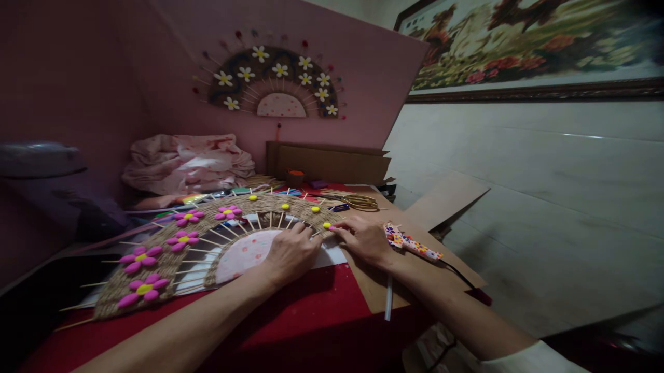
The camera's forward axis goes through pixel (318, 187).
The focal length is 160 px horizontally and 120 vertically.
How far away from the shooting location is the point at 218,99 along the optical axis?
43.1cm

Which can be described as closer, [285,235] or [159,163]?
[285,235]

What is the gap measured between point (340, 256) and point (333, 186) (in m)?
0.359

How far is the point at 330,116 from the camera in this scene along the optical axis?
548mm

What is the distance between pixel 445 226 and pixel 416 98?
149.2 centimetres

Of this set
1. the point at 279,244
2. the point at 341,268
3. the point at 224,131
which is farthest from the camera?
the point at 224,131

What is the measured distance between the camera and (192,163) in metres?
0.404

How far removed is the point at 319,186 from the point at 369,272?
390 millimetres

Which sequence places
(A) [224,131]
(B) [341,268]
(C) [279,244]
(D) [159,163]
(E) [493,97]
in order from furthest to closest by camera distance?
1. (E) [493,97]
2. (A) [224,131]
3. (D) [159,163]
4. (B) [341,268]
5. (C) [279,244]

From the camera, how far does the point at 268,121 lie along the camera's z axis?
510mm

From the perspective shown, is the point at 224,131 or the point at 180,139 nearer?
the point at 180,139

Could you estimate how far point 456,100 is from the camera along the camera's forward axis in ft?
3.830

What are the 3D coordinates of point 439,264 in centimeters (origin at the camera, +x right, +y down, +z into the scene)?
(25.0, 21.1, 33.5)

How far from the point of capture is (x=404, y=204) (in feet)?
5.093

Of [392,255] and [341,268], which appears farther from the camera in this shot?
[341,268]

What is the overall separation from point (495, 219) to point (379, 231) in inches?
50.51

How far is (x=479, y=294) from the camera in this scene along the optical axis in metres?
0.305

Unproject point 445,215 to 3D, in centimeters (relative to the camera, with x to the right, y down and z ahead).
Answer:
(98.0, 28.7, 125.9)

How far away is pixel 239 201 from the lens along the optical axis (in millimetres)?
359

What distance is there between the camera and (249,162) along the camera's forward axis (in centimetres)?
54.6

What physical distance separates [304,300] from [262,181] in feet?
1.501

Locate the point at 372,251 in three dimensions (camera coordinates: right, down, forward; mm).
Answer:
(88, 140, 269)

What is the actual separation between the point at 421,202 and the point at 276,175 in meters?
1.360
